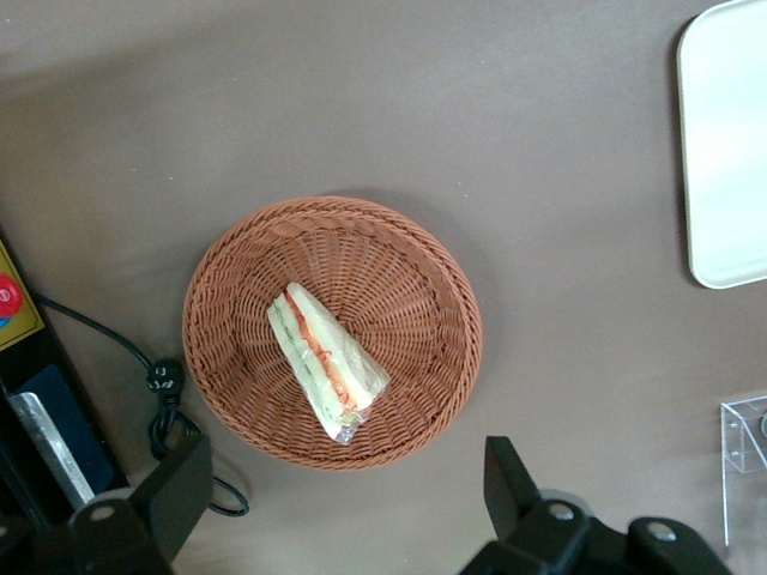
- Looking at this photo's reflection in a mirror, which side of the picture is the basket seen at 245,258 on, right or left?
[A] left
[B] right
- B
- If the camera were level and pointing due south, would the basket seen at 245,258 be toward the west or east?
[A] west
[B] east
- B
